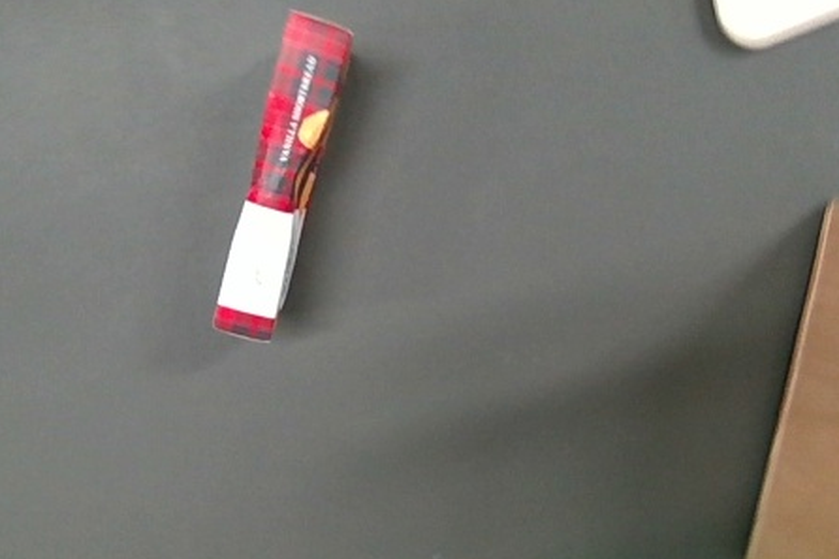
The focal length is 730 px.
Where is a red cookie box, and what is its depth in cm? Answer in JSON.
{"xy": [284, 174], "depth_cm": 47.1}
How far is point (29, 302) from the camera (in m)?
0.589
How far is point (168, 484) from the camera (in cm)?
64.3
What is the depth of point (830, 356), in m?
0.593
